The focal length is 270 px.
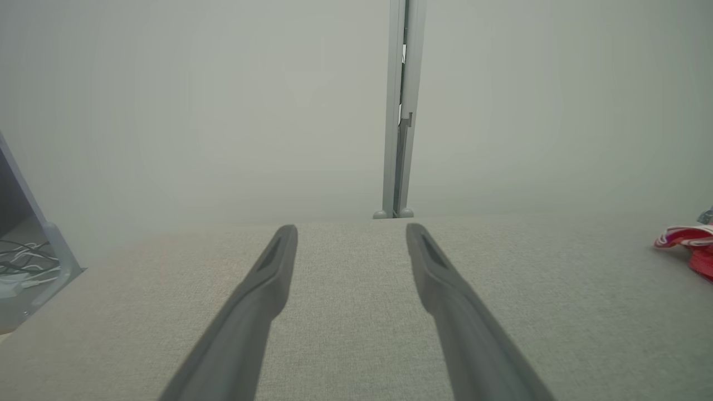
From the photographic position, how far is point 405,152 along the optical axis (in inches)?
28.01

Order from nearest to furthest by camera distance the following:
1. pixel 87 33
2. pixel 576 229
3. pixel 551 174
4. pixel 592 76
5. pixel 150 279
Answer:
1. pixel 150 279
2. pixel 576 229
3. pixel 87 33
4. pixel 592 76
5. pixel 551 174

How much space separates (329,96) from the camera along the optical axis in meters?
0.632

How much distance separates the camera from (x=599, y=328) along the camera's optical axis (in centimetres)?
25.9

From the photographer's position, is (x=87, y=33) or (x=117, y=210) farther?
(x=117, y=210)

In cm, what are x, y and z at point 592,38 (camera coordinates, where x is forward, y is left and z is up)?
(60.3, -54.4, 40.1)

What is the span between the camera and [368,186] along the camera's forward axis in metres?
0.740

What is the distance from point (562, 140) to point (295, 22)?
0.720 m

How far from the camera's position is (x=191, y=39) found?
0.561 m

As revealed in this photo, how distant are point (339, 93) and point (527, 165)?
54.0cm

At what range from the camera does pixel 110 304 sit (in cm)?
30.1

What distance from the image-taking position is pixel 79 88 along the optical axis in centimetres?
58.3

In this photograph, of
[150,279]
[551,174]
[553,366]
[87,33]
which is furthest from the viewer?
[551,174]

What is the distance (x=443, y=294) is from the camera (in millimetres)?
76

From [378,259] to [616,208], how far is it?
891 mm

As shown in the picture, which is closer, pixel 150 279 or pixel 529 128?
pixel 150 279

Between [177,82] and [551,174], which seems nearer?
[177,82]

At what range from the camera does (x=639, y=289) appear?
1.004 feet

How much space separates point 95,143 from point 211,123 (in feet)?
0.981

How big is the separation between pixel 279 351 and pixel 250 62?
0.593m

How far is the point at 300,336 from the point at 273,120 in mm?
535

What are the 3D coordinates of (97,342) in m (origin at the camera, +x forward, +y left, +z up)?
(0.252, 0.253, -0.128)

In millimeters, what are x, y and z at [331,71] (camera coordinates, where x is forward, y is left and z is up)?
(609, 58, 314)
